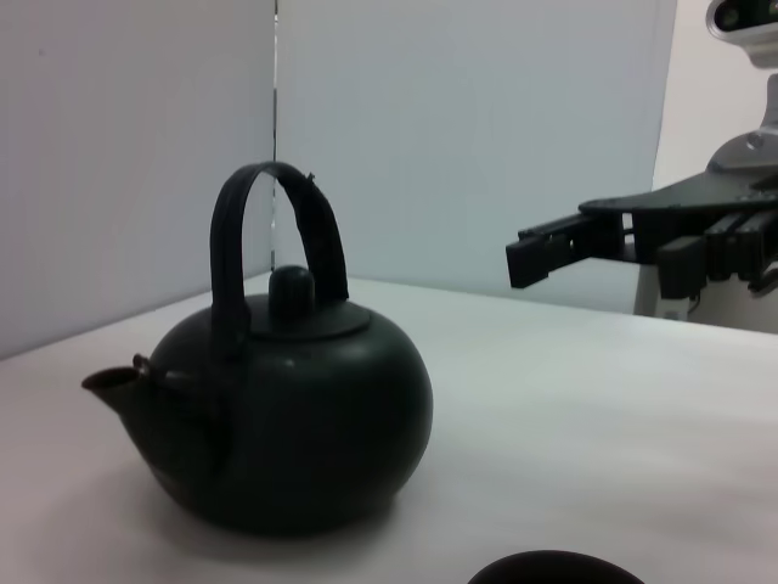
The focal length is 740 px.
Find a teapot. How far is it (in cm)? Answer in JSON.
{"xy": [286, 415], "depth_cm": 28.7}
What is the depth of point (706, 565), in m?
0.314
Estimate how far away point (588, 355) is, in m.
0.589
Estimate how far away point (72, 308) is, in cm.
58.2
